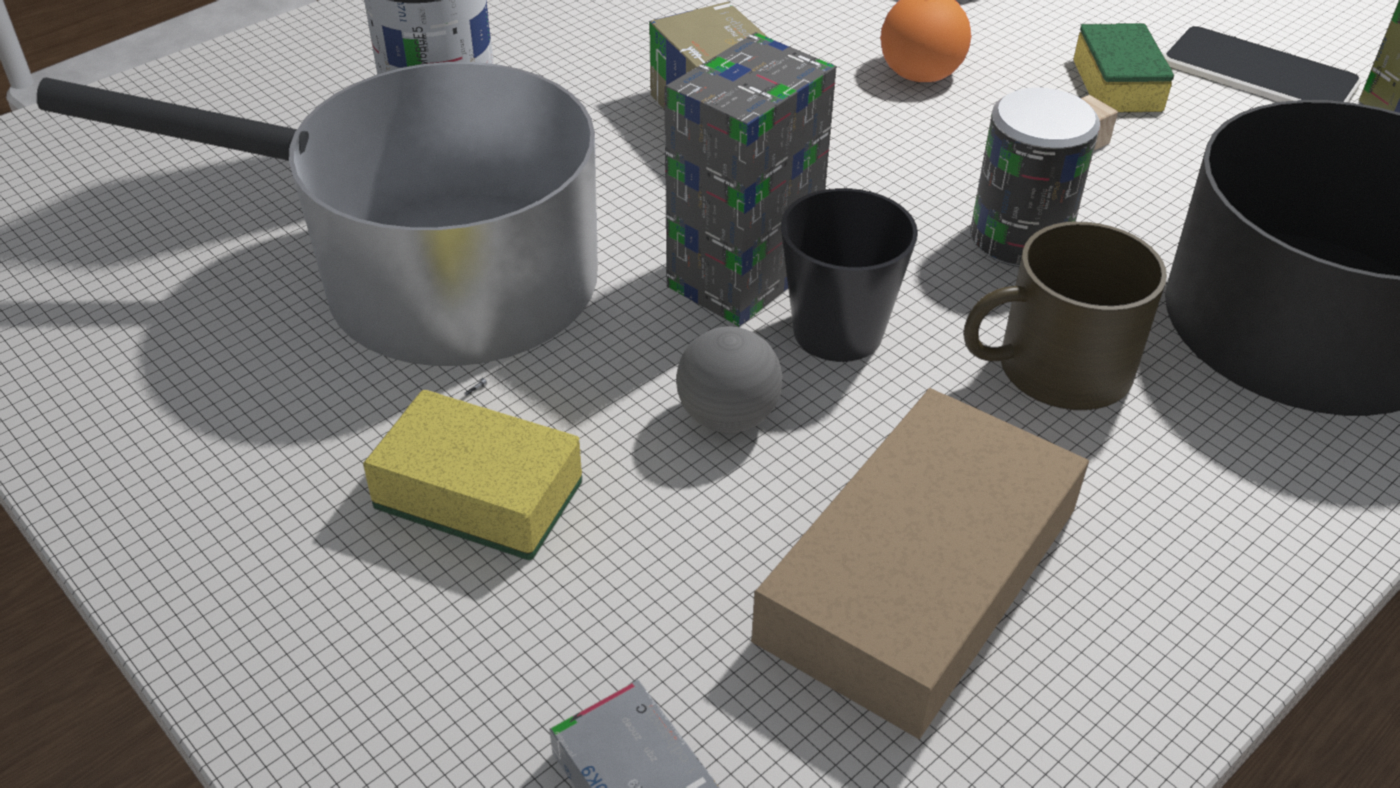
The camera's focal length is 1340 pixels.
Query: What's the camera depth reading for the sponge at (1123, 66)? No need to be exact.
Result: Roughly 112 centimeters from the viewpoint.
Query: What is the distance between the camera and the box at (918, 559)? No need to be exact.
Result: Around 72 centimeters.
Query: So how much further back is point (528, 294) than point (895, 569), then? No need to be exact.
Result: About 16 centimeters.
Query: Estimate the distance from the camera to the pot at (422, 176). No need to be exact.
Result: 101 centimeters or so.
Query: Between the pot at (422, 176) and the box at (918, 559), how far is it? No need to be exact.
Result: ~50 centimeters
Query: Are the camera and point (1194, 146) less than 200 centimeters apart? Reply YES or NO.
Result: YES.
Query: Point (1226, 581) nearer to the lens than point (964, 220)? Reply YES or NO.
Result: YES.
